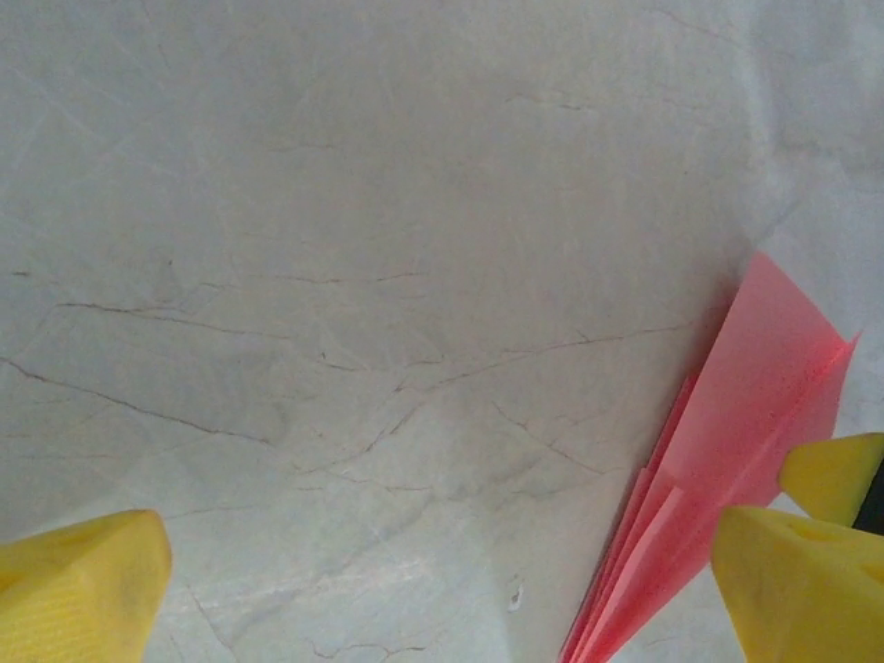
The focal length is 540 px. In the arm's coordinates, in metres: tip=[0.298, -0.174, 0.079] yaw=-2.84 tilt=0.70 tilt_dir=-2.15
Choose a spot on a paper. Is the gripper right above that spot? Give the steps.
Paper: at (763, 397)
Spot straight below the gripper: (312, 460)
Error right in the image ≈ 0.217 m
Error up in the image ≈ 0.000 m
Image right, in the arm's axes = (cos(yaw), sin(yaw)) = (cos(-2.84), sin(-2.84)) = (-0.955, -0.297)
Image up, in the arm's axes = (-sin(yaw), cos(yaw)) = (0.297, -0.955)
Move = error right · image right + error up · image up = 0.217 · (-0.955, -0.297) + 0.000 · (0.297, -0.955) = (-0.207, -0.064) m
New position = tip + move = (0.298, -0.174) + (-0.207, -0.064) = (0.091, -0.238) m
Length of the move = √((-0.207)² + (-0.064)²) = 0.217 m
Lined up (within 0.02 m)? 0.217 ≥ 0.02, so no
